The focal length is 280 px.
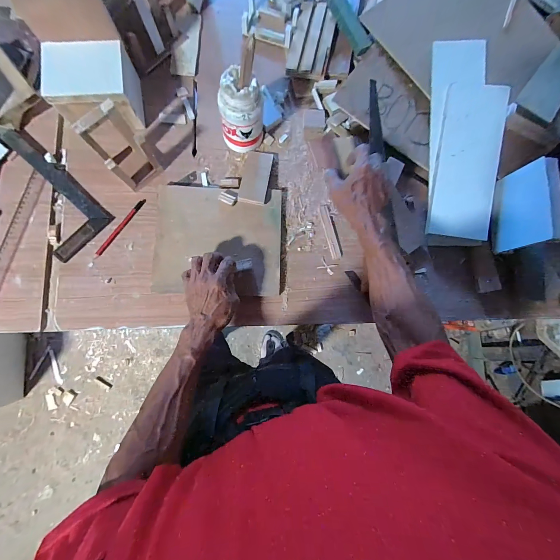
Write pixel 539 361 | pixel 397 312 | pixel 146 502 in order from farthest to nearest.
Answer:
1. pixel 539 361
2. pixel 397 312
3. pixel 146 502

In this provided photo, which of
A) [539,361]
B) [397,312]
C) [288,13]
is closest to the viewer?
[397,312]

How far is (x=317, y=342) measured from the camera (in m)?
1.280

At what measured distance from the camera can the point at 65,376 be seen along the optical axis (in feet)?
3.894

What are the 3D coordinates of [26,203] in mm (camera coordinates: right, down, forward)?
(-472, -143, 518)

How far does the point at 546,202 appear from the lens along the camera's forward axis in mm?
474

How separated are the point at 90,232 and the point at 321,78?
56.1 centimetres

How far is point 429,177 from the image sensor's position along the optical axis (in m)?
0.576

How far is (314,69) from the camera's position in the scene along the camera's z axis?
579 millimetres

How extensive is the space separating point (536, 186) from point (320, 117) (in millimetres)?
417

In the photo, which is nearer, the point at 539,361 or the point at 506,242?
the point at 506,242

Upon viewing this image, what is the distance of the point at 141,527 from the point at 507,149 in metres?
0.848

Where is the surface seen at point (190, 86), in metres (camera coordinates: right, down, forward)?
(-0.187, -0.404, 0.579)

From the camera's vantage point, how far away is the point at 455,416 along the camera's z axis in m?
0.272

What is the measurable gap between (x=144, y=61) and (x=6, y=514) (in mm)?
1727

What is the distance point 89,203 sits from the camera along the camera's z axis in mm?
522

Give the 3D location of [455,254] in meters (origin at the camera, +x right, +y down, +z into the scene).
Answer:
(0.361, -0.052, 0.570)

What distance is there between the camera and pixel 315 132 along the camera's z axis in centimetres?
58.6

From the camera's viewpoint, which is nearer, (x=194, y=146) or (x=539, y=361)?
(x=194, y=146)

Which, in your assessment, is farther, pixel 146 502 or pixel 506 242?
pixel 506 242

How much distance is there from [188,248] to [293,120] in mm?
348

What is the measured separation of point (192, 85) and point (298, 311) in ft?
1.703

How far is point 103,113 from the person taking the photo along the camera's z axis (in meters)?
0.433
